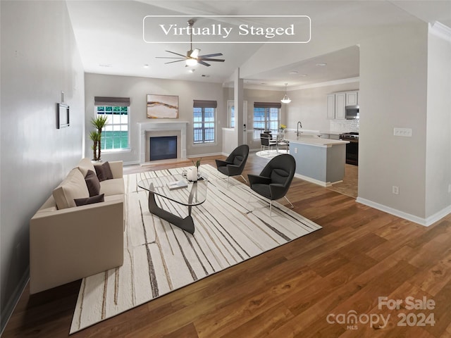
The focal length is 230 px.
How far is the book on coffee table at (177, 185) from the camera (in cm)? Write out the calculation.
Endpoints: (168, 186), (188, 182)
Physical size ≈ 30.5 cm
Size in the image = √((188 - 168)² + (186 - 182)²) = 20 px
Distance = focal length × physical size / size in the image = 230 × 30.5 / 20 = 350.8 cm
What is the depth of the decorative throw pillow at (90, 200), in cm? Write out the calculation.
Endpoints: (74, 203), (104, 197)
Physical size ≈ 29.1 cm
Size in the image = √((104 - 74)² + (203 - 197)²) = 31 px
Distance = focal length × physical size / size in the image = 230 × 29.1 / 31 = 215.9 cm
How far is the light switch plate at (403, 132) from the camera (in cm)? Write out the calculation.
Endpoints: (393, 131), (412, 132)
Physical size ≈ 27.2 cm
Size in the image = √((412 - 393)² + (132 - 131)²) = 19 px
Distance = focal length × physical size / size in the image = 230 × 27.2 / 19 = 329.3 cm
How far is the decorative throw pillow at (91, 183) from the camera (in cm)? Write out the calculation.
Endpoints: (89, 169), (96, 195)
Physical size ≈ 35.0 cm
Size in the image = √((96 - 89)² + (195 - 169)²) = 27 px
Distance = focal length × physical size / size in the image = 230 × 35.0 / 27 = 298.1 cm
